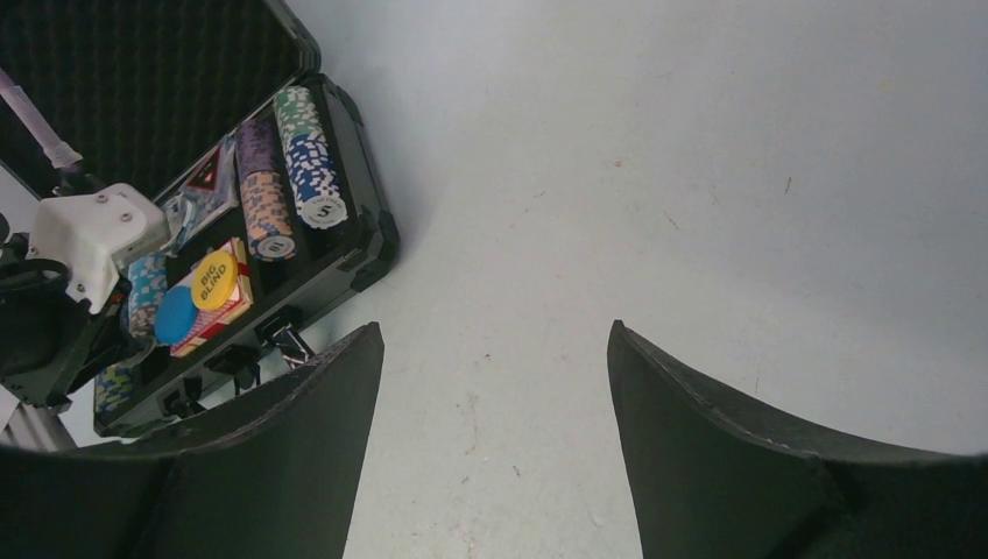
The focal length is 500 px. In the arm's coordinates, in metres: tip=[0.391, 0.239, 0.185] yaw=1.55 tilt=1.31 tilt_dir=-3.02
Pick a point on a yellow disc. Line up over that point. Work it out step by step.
Yellow disc: pixel (214, 278)
Where the gripper would land: (634, 407)
Gap right in the picture ~ -0.309 m
Gap up in the picture ~ 0.111 m
Picture right, in the arm's axes = (cos(yaw), sin(yaw)) = (cos(1.55), sin(1.55)) = (0.021, 1.000)
Picture up, in the arm's axes = (-sin(yaw), cos(yaw)) = (-1.000, 0.021)
Move = gap right * picture right + gap up * picture up = -0.309 * (0.021, 1.000) + 0.111 * (-1.000, 0.021) = (-0.117, -0.307) m
Goal = tip + move = (0.391, 0.239) + (-0.117, -0.307) = (0.274, -0.068) m
Distance to move = sqrt((-0.117)**2 + (-0.307)**2) = 0.329 m
Already lined up (within 0.02 m)? 0.329 >= 0.02, so no
